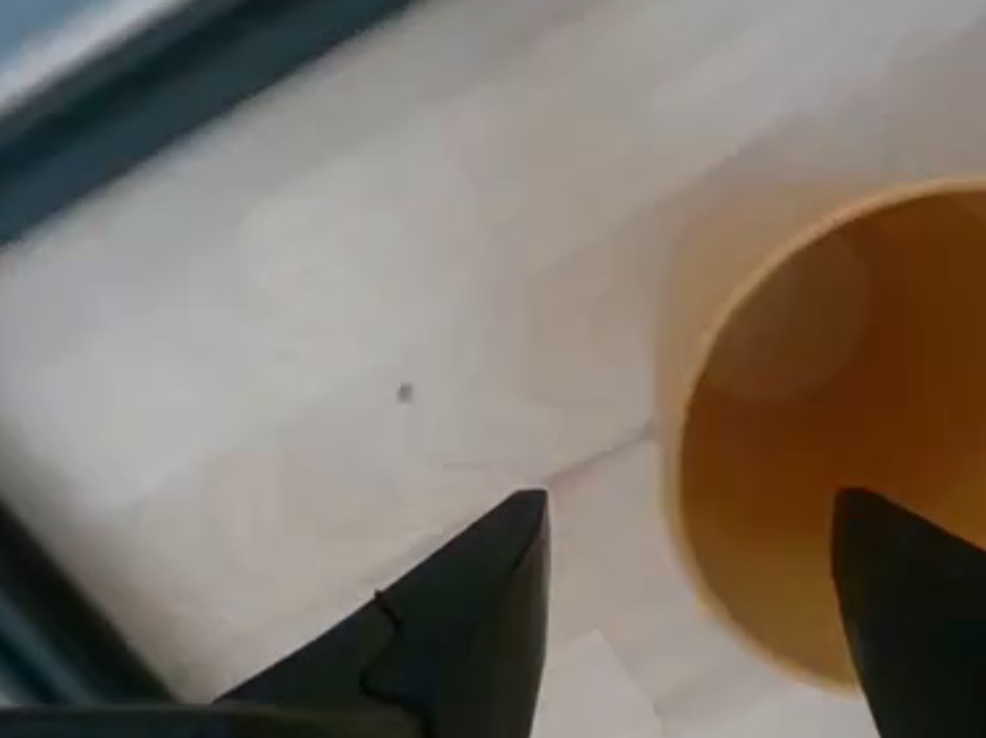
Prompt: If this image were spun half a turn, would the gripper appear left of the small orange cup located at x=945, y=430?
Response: No.

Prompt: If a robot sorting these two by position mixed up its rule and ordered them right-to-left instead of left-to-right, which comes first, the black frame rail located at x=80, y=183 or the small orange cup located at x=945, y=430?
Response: The small orange cup.

